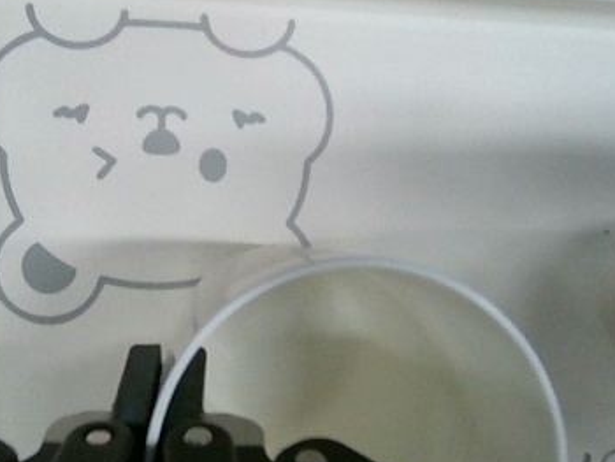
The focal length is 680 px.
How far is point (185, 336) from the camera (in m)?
0.195
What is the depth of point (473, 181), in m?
0.214
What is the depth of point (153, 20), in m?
0.198
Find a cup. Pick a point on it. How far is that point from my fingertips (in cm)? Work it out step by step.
Where the fingertips would meet: at (164, 410), depth ≈ 16.4 cm
Cup: at (375, 355), depth ≈ 19.8 cm
Forward = object depth - fingertip depth = 19.8 - 16.4 = 3.4 cm
Right of the fingertips ≈ 5.9 cm
Down from the fingertips ≈ -0.3 cm
Straight-line distance = √(forward² + right² + down²) = √(3.4² + 5.9² + (-0.3)²) = 6.8 cm
